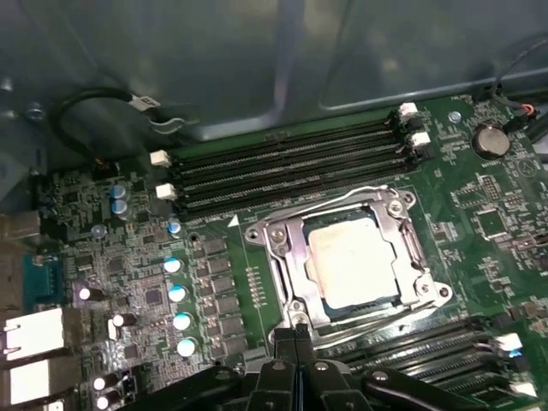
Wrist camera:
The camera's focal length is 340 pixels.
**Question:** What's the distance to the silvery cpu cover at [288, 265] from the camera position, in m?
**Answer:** Somewhere near 0.181 m.

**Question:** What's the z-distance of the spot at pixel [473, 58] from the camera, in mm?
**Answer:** Looks like 196 mm.

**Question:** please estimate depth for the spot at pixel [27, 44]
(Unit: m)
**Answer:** About 0.120 m.

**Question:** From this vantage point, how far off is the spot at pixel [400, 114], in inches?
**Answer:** Roughly 8.0 in.

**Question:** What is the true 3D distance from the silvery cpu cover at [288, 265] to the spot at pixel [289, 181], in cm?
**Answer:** Roughly 5.0 cm.

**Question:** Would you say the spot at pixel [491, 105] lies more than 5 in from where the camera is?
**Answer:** yes

